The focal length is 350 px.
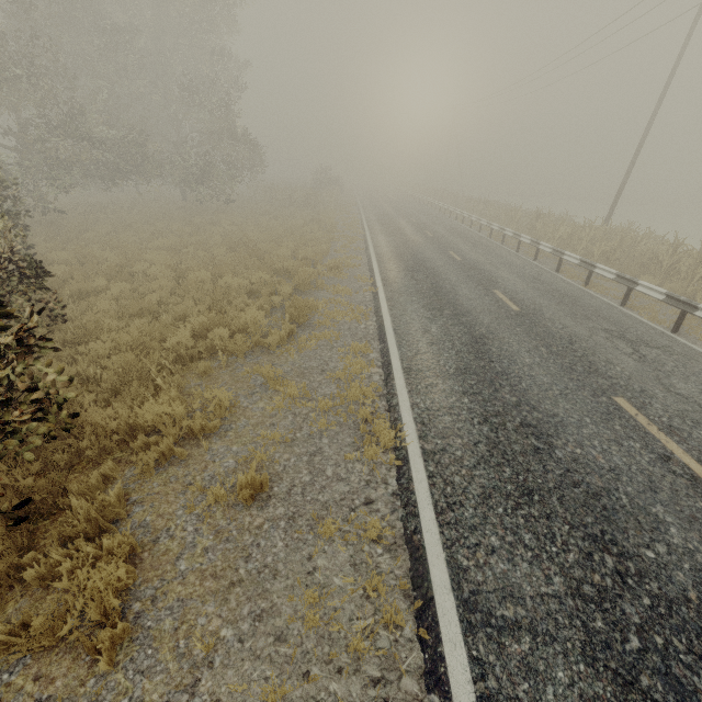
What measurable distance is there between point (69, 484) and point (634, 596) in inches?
233

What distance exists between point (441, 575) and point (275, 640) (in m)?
1.56

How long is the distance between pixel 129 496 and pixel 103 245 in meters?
14.4

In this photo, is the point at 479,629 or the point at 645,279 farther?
the point at 645,279

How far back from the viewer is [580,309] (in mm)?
10008

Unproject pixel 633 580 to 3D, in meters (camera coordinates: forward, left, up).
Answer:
(3.26, -2.62, -2.13)

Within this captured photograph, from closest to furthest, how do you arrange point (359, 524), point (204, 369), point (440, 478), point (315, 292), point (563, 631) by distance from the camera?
1. point (563, 631)
2. point (359, 524)
3. point (440, 478)
4. point (204, 369)
5. point (315, 292)

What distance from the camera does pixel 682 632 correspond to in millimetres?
2898

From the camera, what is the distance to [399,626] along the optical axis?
3023 mm

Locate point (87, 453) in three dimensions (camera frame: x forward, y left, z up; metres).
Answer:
(4.54, 3.41, -1.33)

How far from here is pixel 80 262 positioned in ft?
40.0

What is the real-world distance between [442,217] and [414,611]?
98.0 ft

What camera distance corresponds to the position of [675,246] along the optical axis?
41.6 feet

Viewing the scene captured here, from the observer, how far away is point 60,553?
332cm

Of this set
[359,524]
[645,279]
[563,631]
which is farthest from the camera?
[645,279]

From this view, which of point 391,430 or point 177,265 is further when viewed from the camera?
point 177,265

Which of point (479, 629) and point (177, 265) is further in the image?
point (177, 265)

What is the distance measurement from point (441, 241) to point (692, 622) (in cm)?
1747

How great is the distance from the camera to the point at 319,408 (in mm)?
5742

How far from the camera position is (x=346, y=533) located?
3.80 metres

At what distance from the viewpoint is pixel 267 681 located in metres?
2.69

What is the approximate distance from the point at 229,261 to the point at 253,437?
31.3ft

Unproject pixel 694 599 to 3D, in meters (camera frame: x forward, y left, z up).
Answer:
(3.12, -3.06, -2.21)
